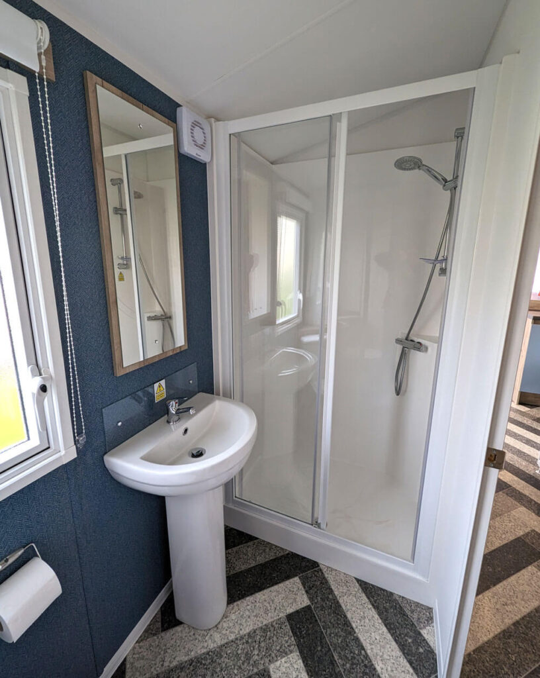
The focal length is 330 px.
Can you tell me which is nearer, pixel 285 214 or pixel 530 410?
pixel 285 214

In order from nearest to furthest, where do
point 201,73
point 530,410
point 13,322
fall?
point 13,322 < point 201,73 < point 530,410

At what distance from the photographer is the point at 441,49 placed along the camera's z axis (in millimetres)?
1262

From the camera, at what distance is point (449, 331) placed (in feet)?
4.52

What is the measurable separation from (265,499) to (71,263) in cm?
168

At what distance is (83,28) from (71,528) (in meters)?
1.61

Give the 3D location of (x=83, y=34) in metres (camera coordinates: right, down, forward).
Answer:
(-0.58, -0.95, 1.02)

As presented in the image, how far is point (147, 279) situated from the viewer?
54.0 inches

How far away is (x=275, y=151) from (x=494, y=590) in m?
2.58

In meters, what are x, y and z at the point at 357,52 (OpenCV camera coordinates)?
(0.33, -1.10, 1.26)

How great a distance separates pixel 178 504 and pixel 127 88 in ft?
5.34

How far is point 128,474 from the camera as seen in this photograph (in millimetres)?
1186

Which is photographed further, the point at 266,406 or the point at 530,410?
the point at 530,410

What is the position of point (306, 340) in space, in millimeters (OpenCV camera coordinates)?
(222, 10, 1982)

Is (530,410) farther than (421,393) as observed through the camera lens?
Yes

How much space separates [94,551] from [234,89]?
6.42 ft

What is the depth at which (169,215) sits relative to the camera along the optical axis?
4.74ft

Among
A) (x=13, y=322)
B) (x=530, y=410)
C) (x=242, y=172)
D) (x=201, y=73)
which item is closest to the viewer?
(x=13, y=322)

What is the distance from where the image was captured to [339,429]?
2385 millimetres

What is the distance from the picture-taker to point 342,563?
177 cm

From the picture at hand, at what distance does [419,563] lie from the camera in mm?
1599

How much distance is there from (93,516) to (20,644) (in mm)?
353

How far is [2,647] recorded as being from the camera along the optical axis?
0.91m
